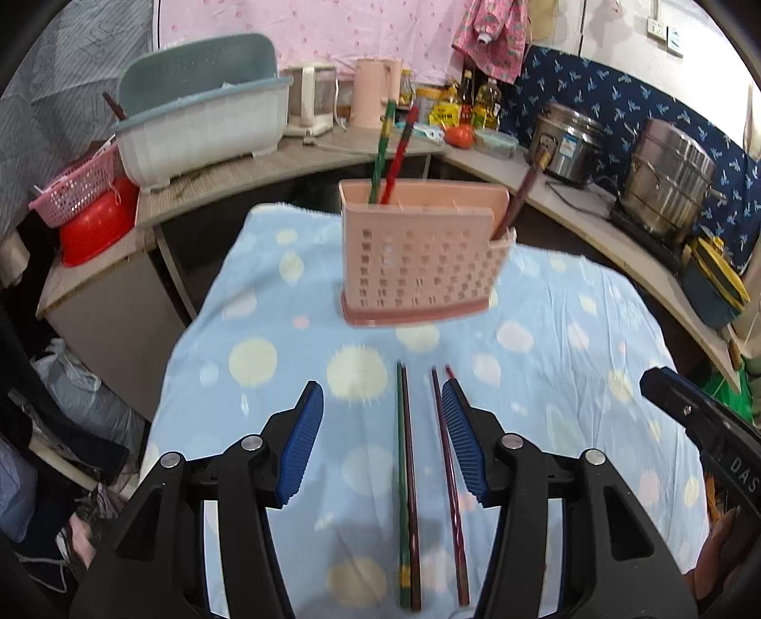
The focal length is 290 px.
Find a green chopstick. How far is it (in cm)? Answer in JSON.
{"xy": [381, 153], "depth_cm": 24.9}
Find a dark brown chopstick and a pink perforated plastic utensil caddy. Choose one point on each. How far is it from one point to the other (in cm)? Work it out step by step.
Dark brown chopstick: at (515, 202), depth ≈ 29.0 cm
Pink perforated plastic utensil caddy: at (421, 260), depth ≈ 27.9 cm
Gap in the image plane ≈ 13.4 cm
Depth gap = 29.0 - 27.9 = 1.1 cm
Straight-line distance = √(gap in the image plane² + depth gap²) = √(13.4² + 1.1²) = 13.4 cm
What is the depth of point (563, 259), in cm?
44.0
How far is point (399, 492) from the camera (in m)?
0.21
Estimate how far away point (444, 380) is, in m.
0.29
